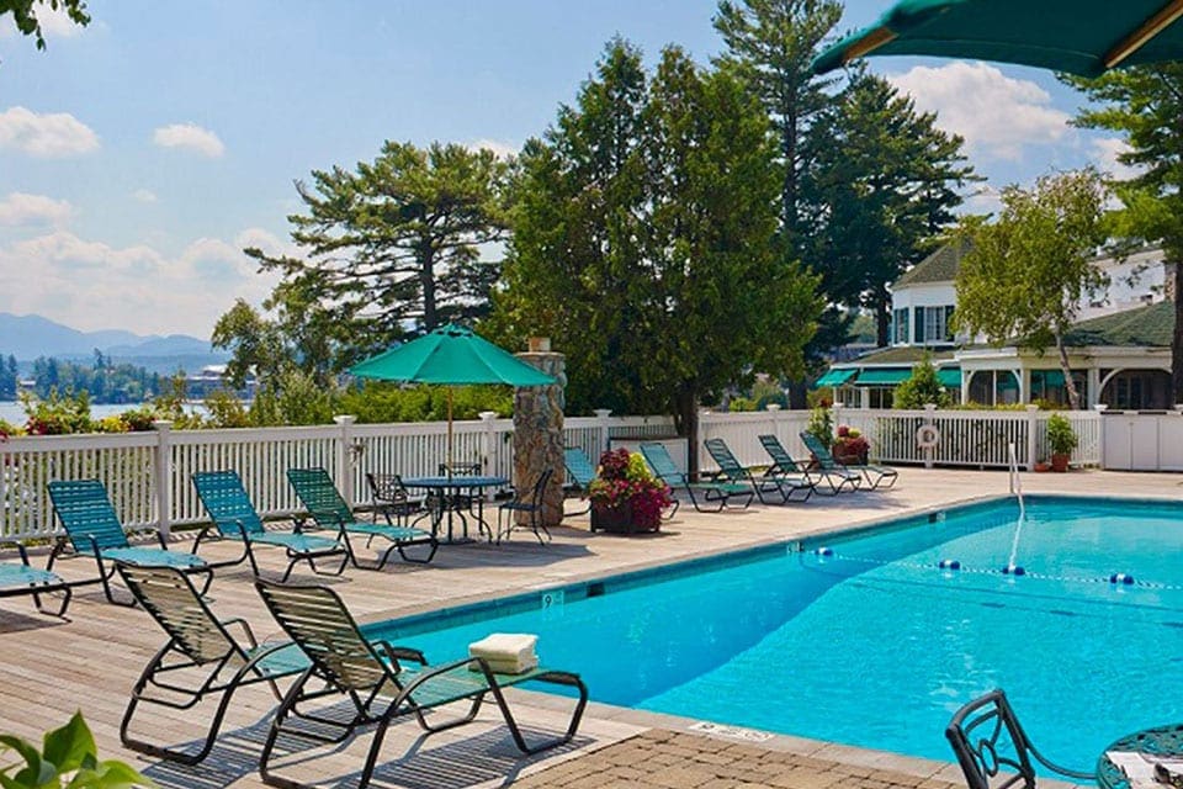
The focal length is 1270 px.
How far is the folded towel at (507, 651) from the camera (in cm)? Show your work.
Endpoints: (468, 654), (537, 654)
Actual size ≈ 33.8 cm
Apparent size = 537 - 468 = 69 px
Distance = focal length × actual size / apparent size = 1270 × 33.8 / 69 = 622.1 cm
